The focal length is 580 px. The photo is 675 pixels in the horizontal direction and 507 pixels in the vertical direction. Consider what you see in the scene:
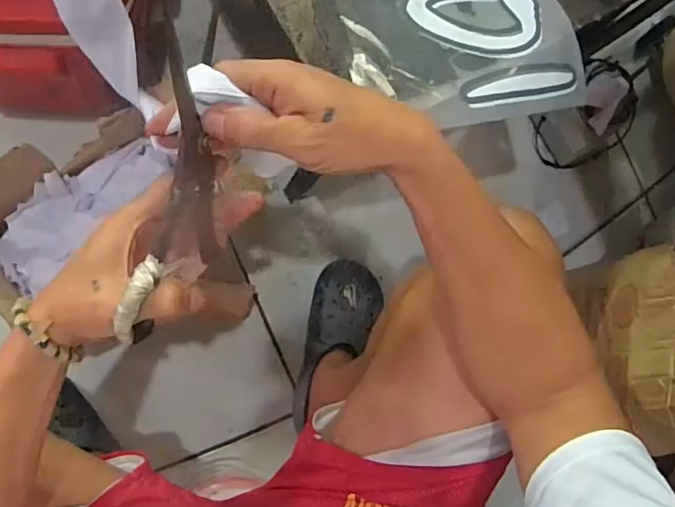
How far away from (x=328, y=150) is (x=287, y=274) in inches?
21.51

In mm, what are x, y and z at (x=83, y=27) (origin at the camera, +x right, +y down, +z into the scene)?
(-266, -237, 532)

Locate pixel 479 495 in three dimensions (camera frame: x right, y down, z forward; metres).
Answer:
(0.143, 0.229, 0.499)

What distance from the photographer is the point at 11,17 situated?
0.496 meters

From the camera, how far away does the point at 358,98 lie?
12.69 inches

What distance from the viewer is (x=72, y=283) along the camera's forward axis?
33.0 cm

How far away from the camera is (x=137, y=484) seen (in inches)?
20.09

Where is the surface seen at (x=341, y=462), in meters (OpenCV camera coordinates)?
(0.012, 0.195, 0.515)

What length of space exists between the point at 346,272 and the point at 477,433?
0.422 meters

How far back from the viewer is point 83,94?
69.7 cm

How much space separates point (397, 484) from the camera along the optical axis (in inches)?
18.83

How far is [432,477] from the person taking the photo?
46.8cm

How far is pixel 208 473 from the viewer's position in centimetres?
76.6

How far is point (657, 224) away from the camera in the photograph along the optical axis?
104.5 cm

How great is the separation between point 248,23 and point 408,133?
27.06 inches
